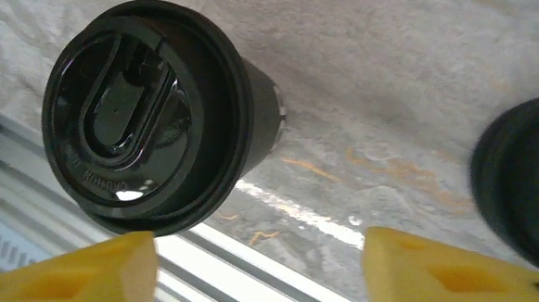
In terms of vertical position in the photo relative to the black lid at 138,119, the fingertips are further down.
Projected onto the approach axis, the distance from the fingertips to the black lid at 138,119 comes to 0.04 meters.
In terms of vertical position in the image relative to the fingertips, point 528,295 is further down.
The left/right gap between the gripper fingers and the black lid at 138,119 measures 0.04 meters left.
